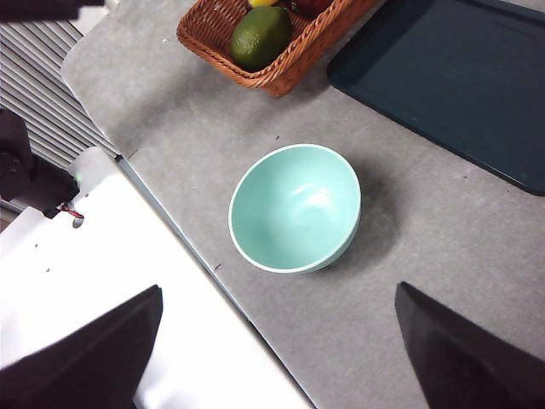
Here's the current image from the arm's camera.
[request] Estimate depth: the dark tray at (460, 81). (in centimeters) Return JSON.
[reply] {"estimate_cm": 37.0}
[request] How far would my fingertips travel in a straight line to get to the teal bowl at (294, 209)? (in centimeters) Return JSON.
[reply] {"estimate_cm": 25.7}
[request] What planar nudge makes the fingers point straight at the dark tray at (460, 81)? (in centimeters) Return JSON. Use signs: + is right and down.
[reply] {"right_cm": 17.3, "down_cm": -4.7}
